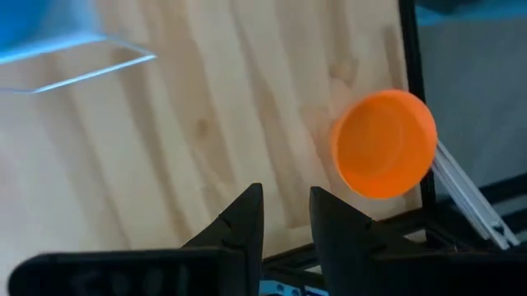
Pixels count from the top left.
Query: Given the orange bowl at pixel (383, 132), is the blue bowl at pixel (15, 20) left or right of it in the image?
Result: Left.
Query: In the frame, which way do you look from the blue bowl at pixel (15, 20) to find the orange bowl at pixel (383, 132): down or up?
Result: Down.
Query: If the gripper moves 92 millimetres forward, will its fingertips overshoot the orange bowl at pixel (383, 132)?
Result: No.
